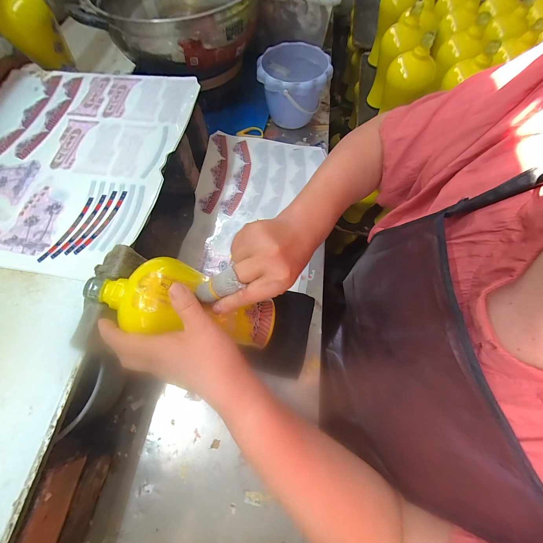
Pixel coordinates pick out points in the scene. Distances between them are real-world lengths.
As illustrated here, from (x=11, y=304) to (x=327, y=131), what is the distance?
2.197ft

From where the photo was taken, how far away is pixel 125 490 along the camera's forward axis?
0.31 meters

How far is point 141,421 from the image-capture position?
342 mm

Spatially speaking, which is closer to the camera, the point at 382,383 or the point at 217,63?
the point at 382,383

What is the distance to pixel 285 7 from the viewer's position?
58.0 cm

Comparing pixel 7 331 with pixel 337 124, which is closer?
pixel 7 331

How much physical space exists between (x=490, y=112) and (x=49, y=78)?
693 mm

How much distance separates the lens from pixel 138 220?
12.50 inches

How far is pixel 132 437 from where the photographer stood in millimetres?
335

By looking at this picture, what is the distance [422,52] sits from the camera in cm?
50.6

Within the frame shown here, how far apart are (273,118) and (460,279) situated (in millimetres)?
547

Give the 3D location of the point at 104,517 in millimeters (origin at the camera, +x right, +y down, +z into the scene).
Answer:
(-220, 324, 303)

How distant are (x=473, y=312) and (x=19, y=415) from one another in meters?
0.43

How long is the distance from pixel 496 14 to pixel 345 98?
608mm

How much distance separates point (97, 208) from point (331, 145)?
3.518ft

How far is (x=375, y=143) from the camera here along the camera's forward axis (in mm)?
298

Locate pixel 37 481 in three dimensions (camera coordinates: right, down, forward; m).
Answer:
(-0.230, 0.207, 0.226)

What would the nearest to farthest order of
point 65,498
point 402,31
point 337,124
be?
point 65,498
point 402,31
point 337,124

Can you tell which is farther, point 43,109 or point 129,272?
point 43,109

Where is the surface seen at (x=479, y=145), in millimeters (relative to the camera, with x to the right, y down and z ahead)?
(181, -110, 200)

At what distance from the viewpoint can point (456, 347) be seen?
164 millimetres

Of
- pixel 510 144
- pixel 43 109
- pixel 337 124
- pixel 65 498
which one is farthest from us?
pixel 337 124

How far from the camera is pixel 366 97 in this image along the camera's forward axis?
28.74 inches
